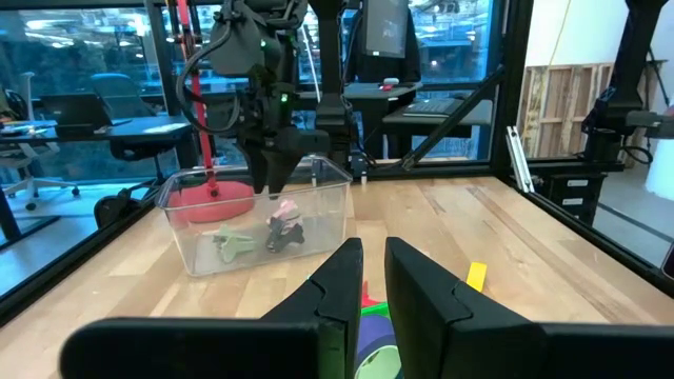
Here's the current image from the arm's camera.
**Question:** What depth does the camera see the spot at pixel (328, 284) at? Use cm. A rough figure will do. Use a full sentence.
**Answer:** The camera is separated from the spot at pixel (328, 284) by 7 cm.

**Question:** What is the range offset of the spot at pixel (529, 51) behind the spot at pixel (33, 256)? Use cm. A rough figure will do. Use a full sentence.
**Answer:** Relative to the spot at pixel (33, 256), the spot at pixel (529, 51) is further back by 100 cm.

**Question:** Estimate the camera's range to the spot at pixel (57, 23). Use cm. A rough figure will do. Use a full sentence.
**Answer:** From where the picture was taken, the spot at pixel (57, 23) is about 305 cm away.

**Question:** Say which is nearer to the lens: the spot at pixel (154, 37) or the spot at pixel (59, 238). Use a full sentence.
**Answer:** For the spot at pixel (154, 37) versus the spot at pixel (59, 238), closer to the camera is the spot at pixel (59, 238).

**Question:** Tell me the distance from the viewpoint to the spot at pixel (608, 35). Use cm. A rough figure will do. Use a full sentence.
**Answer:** The distance between the lens and the spot at pixel (608, 35) is 304 cm.

